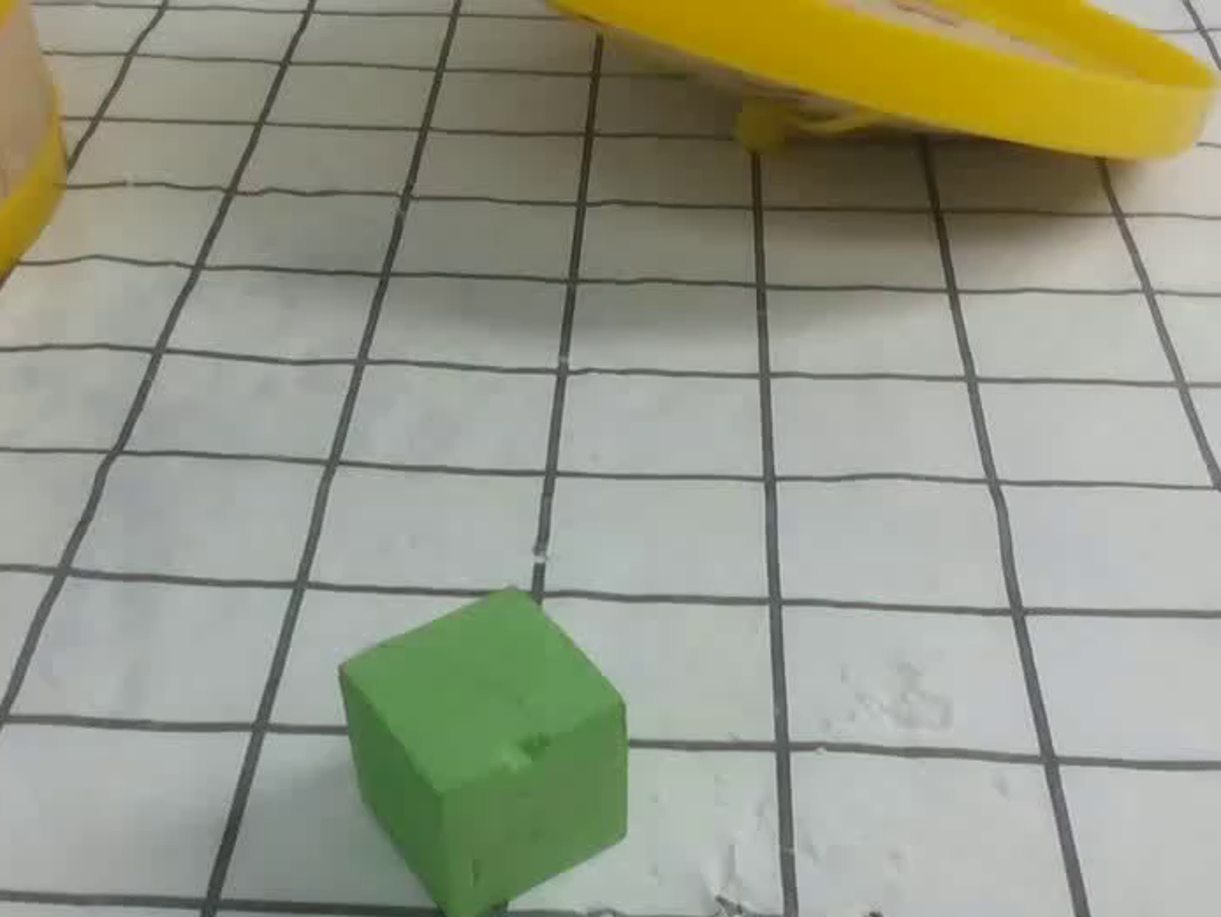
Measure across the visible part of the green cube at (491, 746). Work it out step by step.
Actual span: about 4.6 cm
Edges: (427, 624), (557, 872)
Apparent span = sqrt((557 - 427)^2 + (872 - 624)^2) = 280 px
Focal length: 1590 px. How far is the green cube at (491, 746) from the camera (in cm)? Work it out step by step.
Depth = focal length * actual span / apparent span = 1590 * 4.6 / 280 = 26.1 cm
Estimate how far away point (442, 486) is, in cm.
34.2
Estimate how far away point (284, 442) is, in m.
0.354
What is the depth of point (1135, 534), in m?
0.328
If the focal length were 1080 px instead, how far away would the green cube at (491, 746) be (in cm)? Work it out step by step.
Depth = focal length * actual span / apparent span = 1080 * 4.6 / 280 = 17.7 cm
